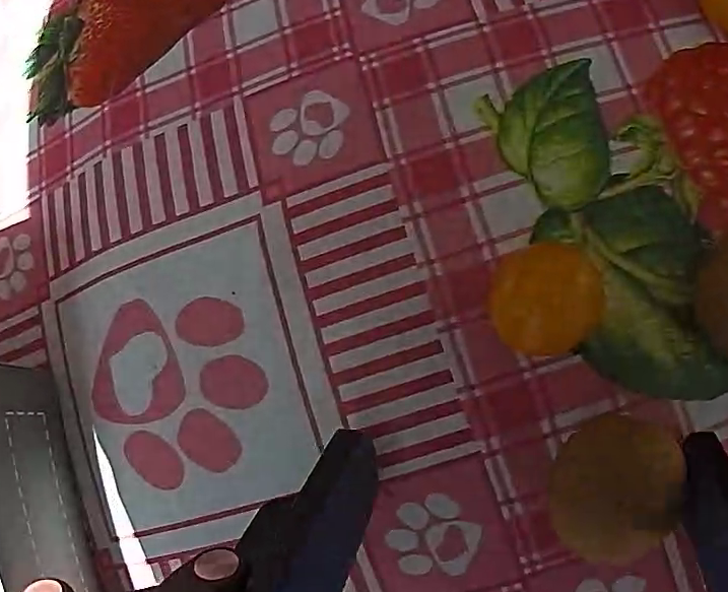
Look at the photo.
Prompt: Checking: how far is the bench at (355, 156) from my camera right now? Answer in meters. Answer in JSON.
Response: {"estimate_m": 0.137}

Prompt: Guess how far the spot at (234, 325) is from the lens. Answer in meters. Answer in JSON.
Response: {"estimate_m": 0.139}

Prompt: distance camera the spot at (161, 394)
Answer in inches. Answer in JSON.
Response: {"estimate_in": 5.5}

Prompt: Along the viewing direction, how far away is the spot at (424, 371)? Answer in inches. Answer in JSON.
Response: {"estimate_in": 5.0}

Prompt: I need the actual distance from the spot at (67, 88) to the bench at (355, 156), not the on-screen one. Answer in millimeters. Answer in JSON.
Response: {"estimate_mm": 95}

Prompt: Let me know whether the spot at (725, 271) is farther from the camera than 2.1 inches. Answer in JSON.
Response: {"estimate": true}

